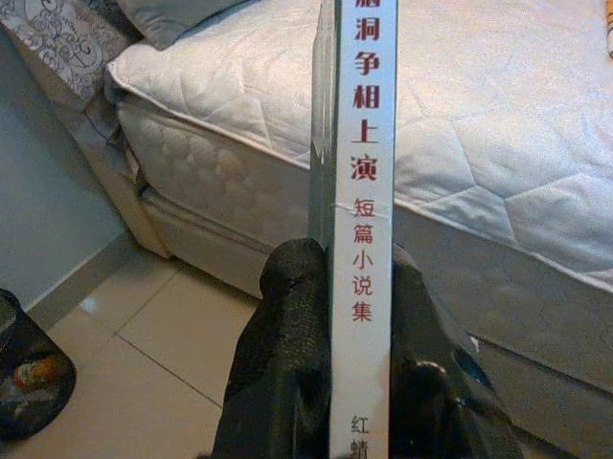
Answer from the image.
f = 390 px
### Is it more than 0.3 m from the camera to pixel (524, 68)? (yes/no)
yes

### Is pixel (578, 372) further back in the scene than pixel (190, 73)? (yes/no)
no

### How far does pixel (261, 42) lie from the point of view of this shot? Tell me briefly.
Roughly 0.730 m.

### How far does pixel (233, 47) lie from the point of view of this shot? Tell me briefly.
Maybe 0.728 m.

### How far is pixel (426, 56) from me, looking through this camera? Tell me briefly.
Roughly 0.636 m.

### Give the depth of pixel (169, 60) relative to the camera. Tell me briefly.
Depth: 0.727 m.

